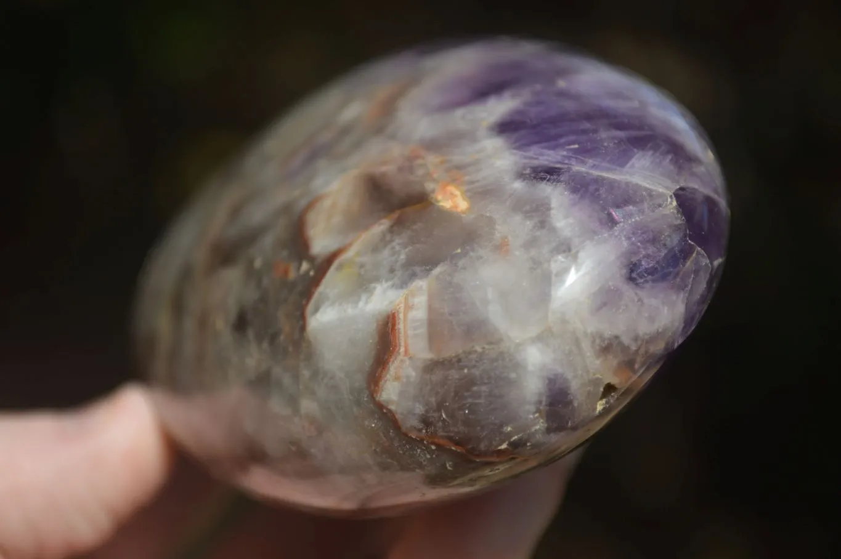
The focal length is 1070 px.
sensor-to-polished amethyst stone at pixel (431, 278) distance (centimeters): 10.6
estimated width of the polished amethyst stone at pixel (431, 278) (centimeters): 4.5
